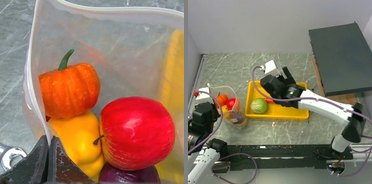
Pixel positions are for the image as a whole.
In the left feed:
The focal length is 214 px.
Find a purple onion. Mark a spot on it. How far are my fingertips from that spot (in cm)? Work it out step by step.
Where the fingertips would meet: at (52, 140), depth ≈ 14.9 cm
Purple onion: at (128, 174), depth ≈ 22.3 cm
Ahead = object depth - fingertip depth = 22.3 - 14.9 = 7.4 cm
Right of the fingertips ≈ 7.7 cm
Down from the fingertips ≈ 4.4 cm
Distance = √(ahead² + right² + down²) = √(7.4² + 7.7² + 4.4²) = 11.6 cm
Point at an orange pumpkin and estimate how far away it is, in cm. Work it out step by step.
Pixel: (69, 89)
Opposite edges: (63, 57), (76, 115)
Apparent span = √((76 - 63)² + (115 - 57)²) = 59 px
Actual span ≈ 6.5 cm
Distance from the camera = focal length × actual span / apparent span = 214 × 6.5 / 59 = 23.6 cm
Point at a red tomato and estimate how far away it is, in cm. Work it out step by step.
Pixel: (137, 131)
Opposite edges: (99, 125), (174, 144)
Apparent span = √((174 - 99)² + (144 - 125)²) = 77 px
Actual span ≈ 7.2 cm
Distance from the camera = focal length × actual span / apparent span = 214 × 7.2 / 77 = 20.0 cm
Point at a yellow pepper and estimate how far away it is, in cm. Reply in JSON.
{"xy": [76, 139], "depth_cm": 23.0}
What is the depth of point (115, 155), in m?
0.208
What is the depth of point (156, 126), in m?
0.195
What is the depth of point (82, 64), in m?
0.233
